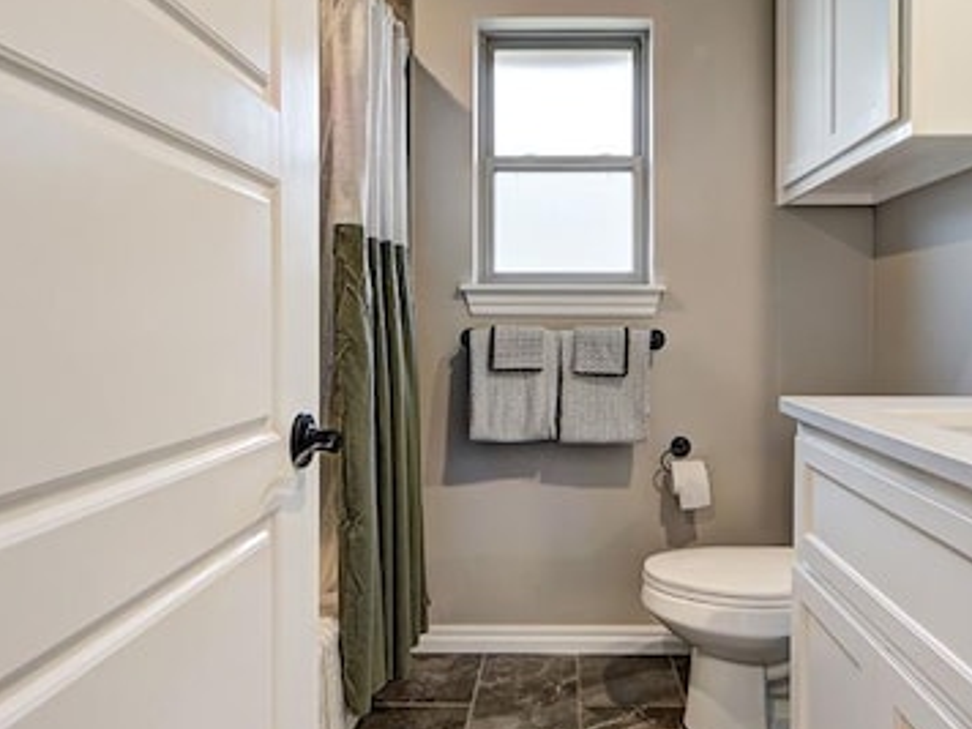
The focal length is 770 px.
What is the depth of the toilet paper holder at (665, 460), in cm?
244.1
